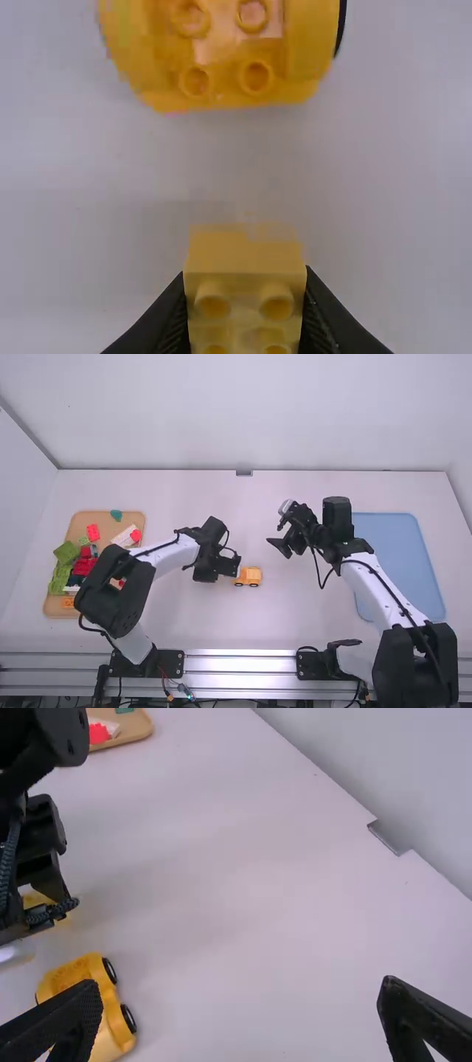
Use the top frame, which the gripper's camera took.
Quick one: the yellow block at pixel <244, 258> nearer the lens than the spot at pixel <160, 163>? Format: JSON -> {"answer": true}
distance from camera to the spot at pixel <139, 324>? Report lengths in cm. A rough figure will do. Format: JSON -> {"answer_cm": 6}
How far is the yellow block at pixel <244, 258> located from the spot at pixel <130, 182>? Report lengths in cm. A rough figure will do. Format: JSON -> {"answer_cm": 6}
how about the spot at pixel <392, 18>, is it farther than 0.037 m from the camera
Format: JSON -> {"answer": true}
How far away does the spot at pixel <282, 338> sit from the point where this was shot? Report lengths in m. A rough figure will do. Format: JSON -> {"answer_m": 0.08}
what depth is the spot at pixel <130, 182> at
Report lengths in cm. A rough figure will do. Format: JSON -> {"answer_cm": 11}
